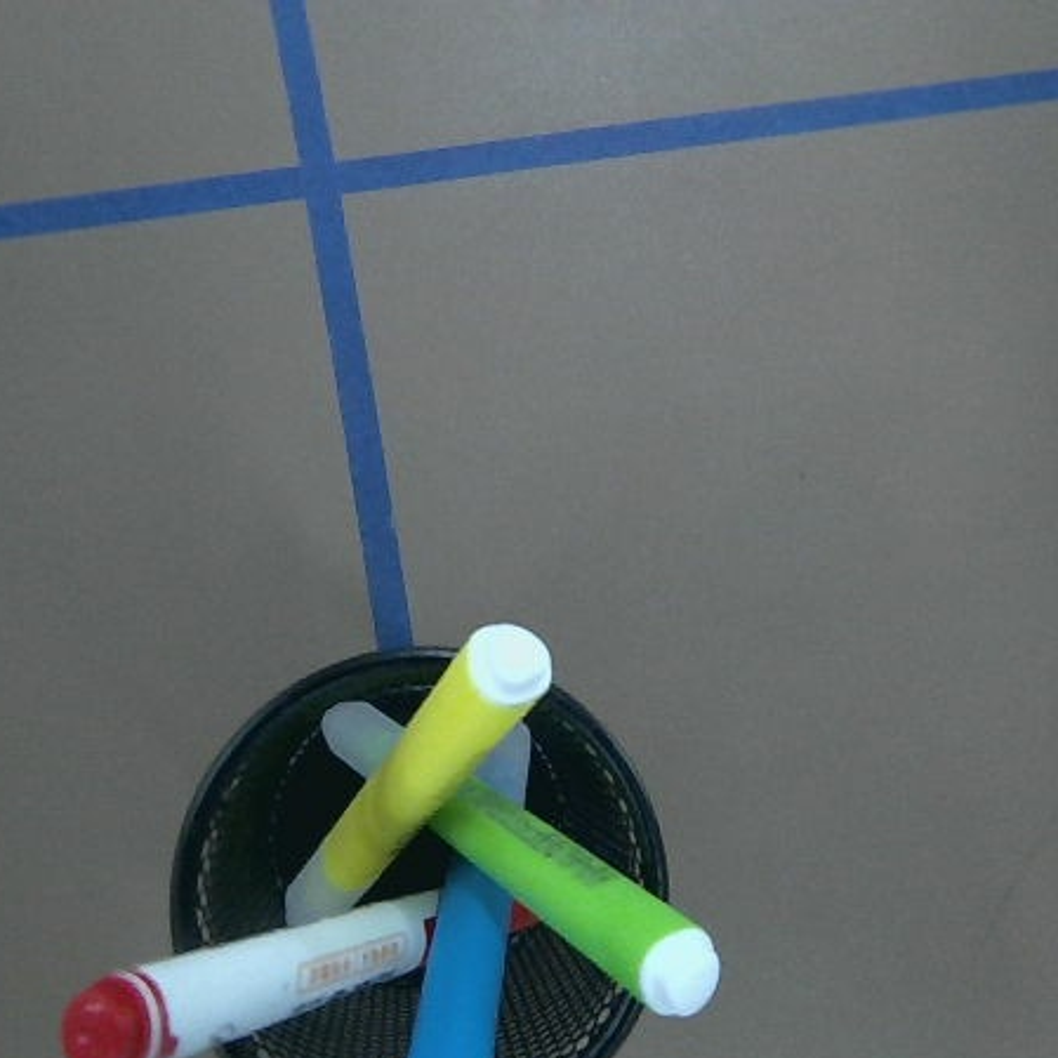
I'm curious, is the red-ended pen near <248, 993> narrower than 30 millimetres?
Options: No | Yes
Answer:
Yes
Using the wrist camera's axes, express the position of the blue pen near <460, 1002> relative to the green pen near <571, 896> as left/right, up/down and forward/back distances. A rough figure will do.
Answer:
left 20 millimetres, down 20 millimetres, forward 2 millimetres
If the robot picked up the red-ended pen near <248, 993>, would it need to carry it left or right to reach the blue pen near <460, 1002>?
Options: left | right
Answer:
right
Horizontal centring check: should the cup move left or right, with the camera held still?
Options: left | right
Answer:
right
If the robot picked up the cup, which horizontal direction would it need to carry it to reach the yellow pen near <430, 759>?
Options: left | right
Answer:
right
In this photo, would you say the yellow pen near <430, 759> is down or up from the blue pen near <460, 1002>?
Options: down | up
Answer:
up
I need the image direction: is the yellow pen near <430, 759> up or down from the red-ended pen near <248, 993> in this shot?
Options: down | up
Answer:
up
